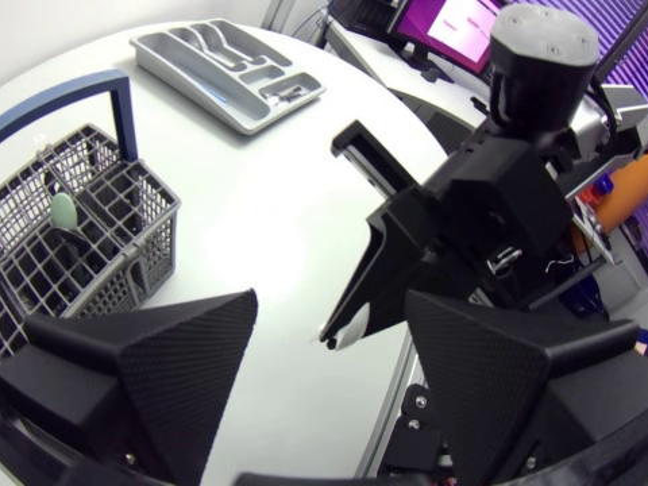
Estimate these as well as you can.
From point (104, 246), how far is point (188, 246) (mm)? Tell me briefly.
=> Roughly 152 mm in a straight line.
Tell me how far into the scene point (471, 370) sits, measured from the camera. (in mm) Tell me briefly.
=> About 64 mm.
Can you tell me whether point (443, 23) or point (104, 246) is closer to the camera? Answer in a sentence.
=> Point (104, 246) is nearer.
